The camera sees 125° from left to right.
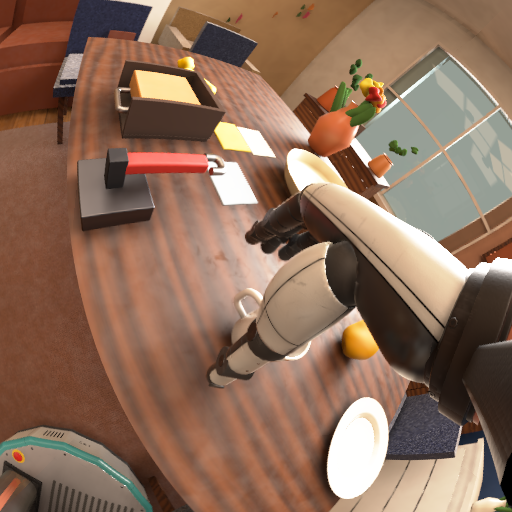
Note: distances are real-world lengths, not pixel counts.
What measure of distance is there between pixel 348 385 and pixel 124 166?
0.611 metres

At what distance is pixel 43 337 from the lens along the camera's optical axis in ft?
2.081

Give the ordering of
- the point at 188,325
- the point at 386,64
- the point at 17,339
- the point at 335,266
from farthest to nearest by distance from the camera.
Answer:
the point at 386,64
the point at 17,339
the point at 188,325
the point at 335,266

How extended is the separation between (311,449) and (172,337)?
1.116 ft

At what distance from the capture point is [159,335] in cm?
30.0

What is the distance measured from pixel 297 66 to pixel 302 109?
6.065 feet

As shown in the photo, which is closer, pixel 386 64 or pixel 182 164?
pixel 182 164

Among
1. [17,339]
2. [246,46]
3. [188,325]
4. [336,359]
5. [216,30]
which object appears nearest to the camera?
[188,325]

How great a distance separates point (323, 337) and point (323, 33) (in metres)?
3.925

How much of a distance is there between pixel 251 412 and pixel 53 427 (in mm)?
827

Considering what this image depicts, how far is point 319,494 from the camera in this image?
28.3cm

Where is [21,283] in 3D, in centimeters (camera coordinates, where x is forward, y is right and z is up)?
(64.6, -101.9, -12.0)

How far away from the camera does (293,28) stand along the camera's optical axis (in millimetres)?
2051

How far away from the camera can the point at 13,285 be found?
61.7cm

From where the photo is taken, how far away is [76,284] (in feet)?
2.674

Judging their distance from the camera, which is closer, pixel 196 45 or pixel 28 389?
pixel 28 389

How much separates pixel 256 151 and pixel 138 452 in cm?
122.5

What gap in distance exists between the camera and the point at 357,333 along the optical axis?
0.455 meters

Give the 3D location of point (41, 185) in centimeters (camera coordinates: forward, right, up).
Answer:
(84.0, -115.1, 37.8)

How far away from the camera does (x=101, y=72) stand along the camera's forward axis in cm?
44.2

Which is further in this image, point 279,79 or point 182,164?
point 279,79

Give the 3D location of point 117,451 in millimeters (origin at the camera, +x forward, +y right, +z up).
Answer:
(593, -563, -795)

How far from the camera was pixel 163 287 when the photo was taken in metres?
0.335
